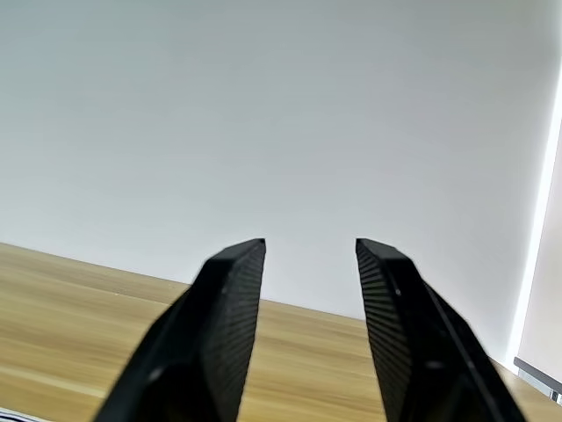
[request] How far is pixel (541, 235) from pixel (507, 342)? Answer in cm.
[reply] I'd say 29.6 cm.
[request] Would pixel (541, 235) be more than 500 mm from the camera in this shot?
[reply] Yep.
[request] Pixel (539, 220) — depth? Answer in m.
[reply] It's 0.683 m away.
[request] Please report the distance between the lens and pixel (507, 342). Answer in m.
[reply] I'd say 0.708 m.
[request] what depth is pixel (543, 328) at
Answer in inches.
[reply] Estimated at 25.2 in.
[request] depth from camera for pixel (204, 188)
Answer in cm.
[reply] Depth: 60.8 cm.
